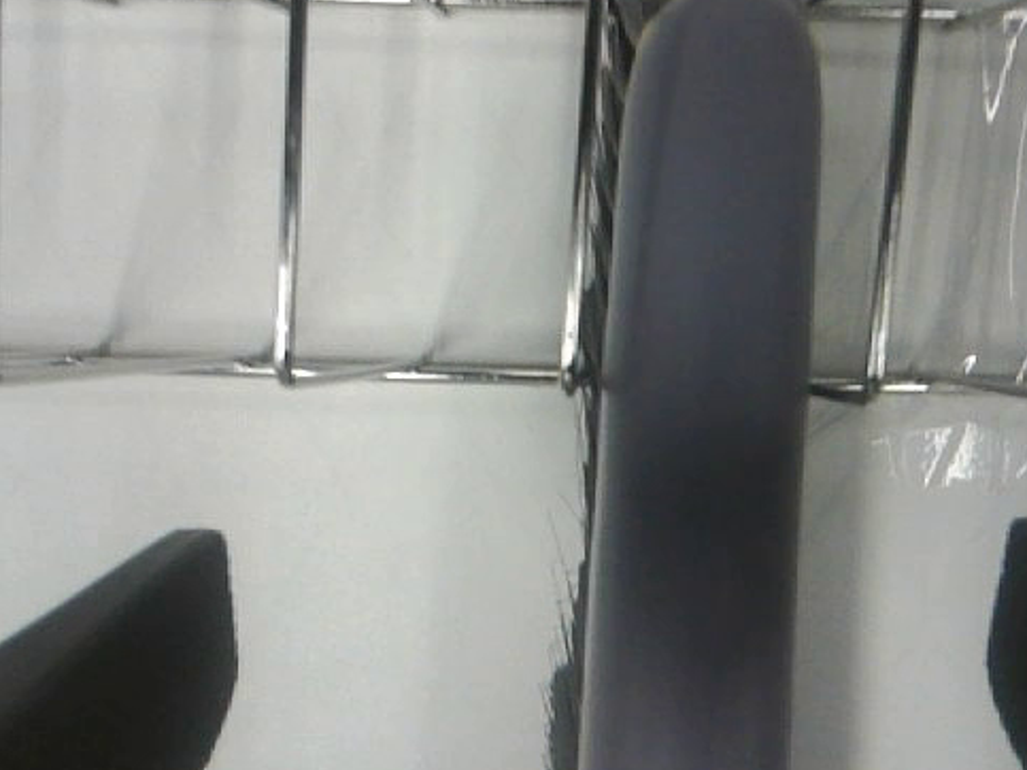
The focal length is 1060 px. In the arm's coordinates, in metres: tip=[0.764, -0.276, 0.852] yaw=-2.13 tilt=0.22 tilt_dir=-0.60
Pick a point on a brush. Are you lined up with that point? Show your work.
Brush: at (694, 383)
Spot straight below the gripper: (605, 538)
Offset right in the picture ≈ 0.012 m
Offset up in the picture ≈ 0.020 m
Picture right, in the arm's axes = (cos(yaw), sin(yaw)) = (cos(-2.13), sin(-2.13)) = (-0.531, -0.848)
Picture up, in the arm's axes = (-sin(yaw), cos(yaw)) = (0.848, -0.531)
Move = offset right * picture right + offset up * picture up = 0.012 * (-0.531, -0.848) + 0.020 * (0.848, -0.531) = (0.011, -0.021) m
Target = tip + move = (0.764, -0.276) + (0.011, -0.021) = (0.775, -0.297) m
Length of the move = sqrt(0.011^2 + (-0.021)^2) = 0.024 m
Lined up (within 0.02 m)? 0.024 >= 0.02, so no
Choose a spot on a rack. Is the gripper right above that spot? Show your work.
Rack: at (292, 147)
Spot straight below the gripper: (605, 538)
Offset right in the picture ≈ -0.069 m
Offset up in the picture ≈ 0.051 m
Picture right, in the arm's axes = (cos(yaw), sin(yaw)) = (cos(-2.13), sin(-2.13)) = (-0.531, -0.848)
Picture up, in the arm's axes = (-sin(yaw), cos(yaw)) = (0.848, -0.531)
Move = offset right * picture right + offset up * picture up = -0.069 * (-0.531, -0.848) + 0.051 * (0.848, -0.531) = (0.080, 0.031) m
Target = tip + move = (0.764, -0.276) + (0.080, 0.031) = (0.844, -0.245) m
Length of the move = sqrt(0.080^2 + 0.031^2) = 0.086 m
Lined up (within 0.02 m)? 0.086 >= 0.02, so no
